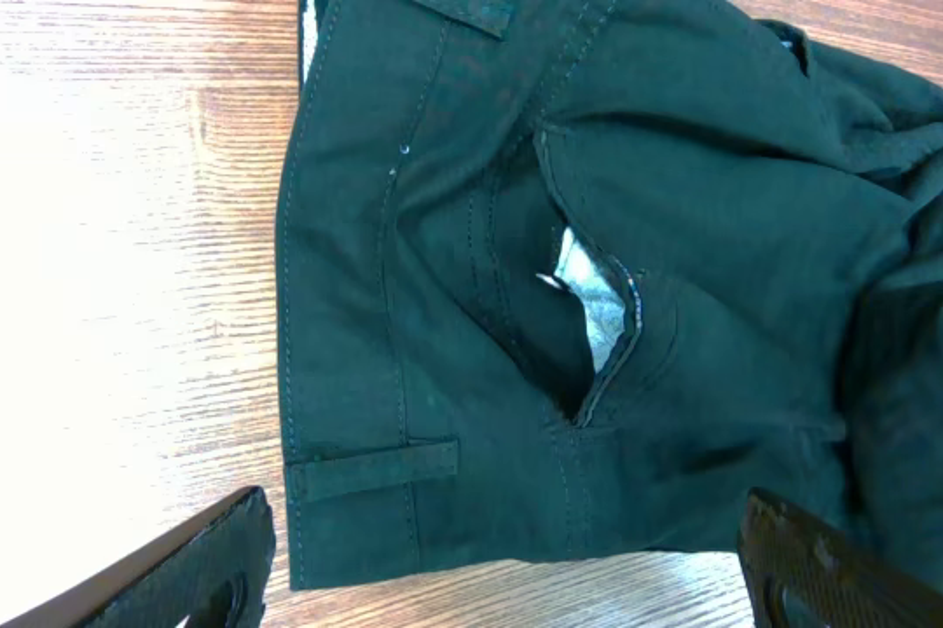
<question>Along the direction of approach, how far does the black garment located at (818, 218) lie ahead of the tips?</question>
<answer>185 mm or so.</answer>
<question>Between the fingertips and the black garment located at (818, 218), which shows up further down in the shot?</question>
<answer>In the shot, the fingertips appear further down.</answer>
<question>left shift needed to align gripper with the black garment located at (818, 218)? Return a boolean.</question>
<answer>False</answer>
